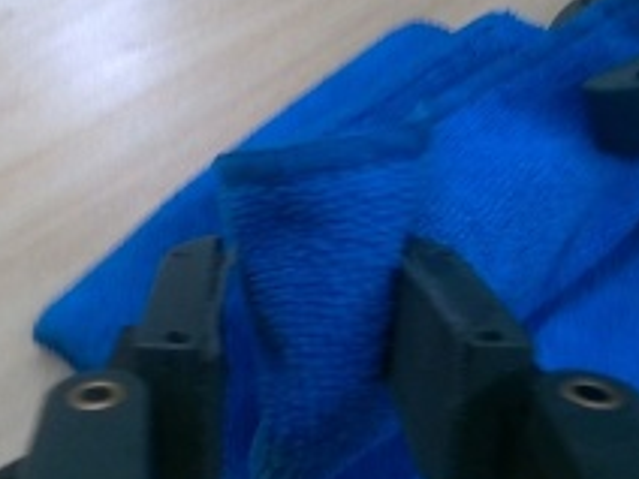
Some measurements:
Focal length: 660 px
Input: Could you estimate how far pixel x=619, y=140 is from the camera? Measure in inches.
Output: Its depth is about 6.0 in.
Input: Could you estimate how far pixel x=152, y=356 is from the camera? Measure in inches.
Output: Its depth is about 2.8 in.
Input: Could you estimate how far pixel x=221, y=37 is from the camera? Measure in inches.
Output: Its depth is about 9.4 in.
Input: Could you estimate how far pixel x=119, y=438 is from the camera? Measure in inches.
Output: Its depth is about 2.4 in.
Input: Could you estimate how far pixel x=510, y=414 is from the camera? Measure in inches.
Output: Its depth is about 2.9 in.
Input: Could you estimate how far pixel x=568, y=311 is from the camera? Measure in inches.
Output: Its depth is about 6.7 in.
